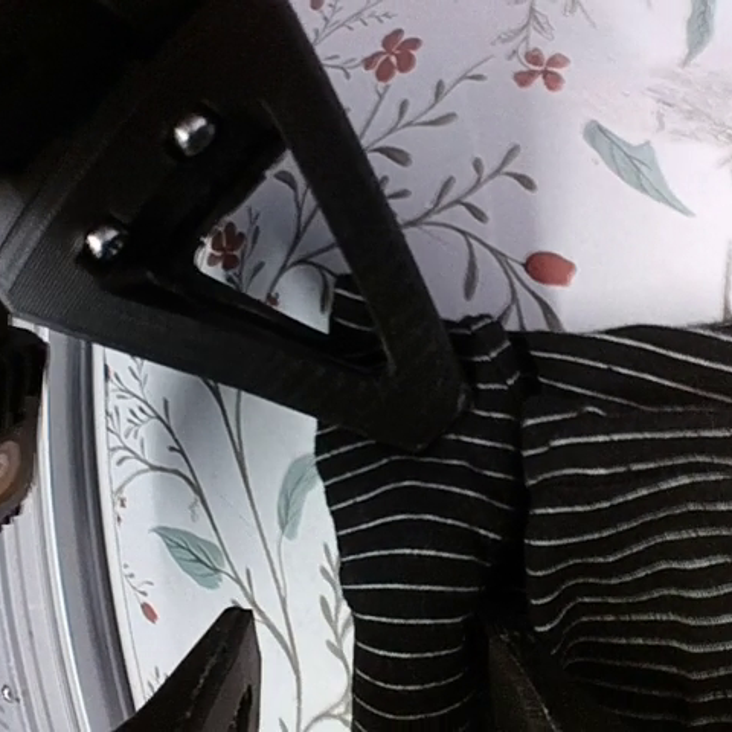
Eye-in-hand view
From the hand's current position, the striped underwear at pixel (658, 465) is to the right.
